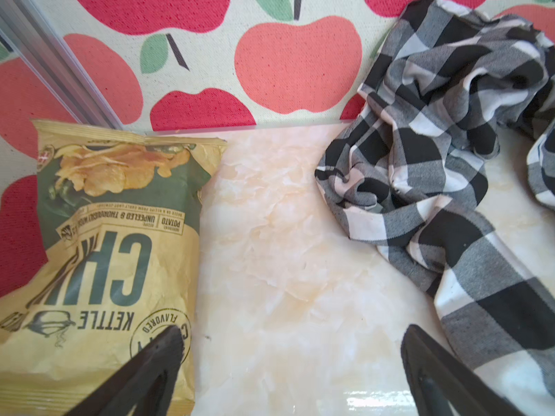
Q: So how far away from us is the spot at 410,113 in this picture? [centimeters]
A: It's about 27.2 cm away.
Q: So how far away from us is the spot at 428,383 in this picture? [centimeters]
A: It's about 7.8 cm away.
Q: So how far away from us is the spot at 298,127 in this picture? [centimeters]
A: It's about 36.7 cm away.
Q: So how far away from us is the spot at 100,160 in this picture? [centimeters]
A: It's about 23.9 cm away.
Q: So how far away from us is the spot at 307,320 in this picture? [centimeters]
A: It's about 22.1 cm away.
